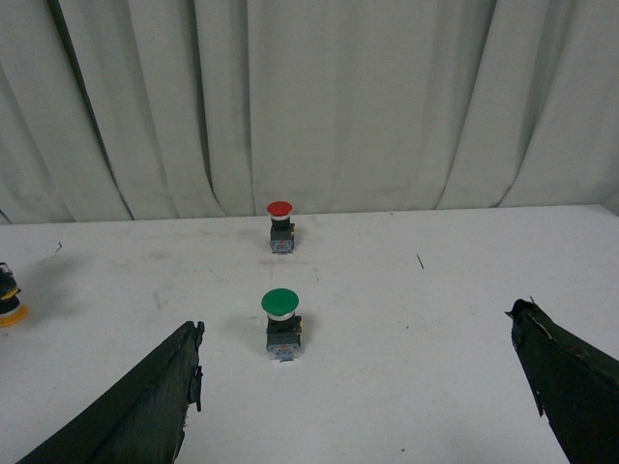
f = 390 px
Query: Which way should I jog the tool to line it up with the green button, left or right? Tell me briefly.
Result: Hmm, left.
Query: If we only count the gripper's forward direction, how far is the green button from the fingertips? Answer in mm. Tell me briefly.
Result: 234 millimeters ahead.
